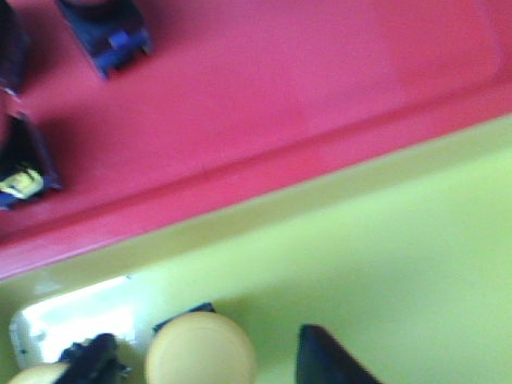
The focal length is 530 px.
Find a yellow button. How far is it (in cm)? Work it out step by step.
Location: (200, 361)
Edge pixels: (146, 367), (256, 367)
Apparent size = 256 − 146 = 110 px
Real size ≈ 3.8 cm
Depth = focal length × real size / apparent size = 530 × 3.8 / 110 = 18.3 cm
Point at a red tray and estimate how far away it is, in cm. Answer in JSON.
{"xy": [279, 82], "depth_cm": 27.6}
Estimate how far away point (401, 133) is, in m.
0.244
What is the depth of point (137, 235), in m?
0.234
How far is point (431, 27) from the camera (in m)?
0.283
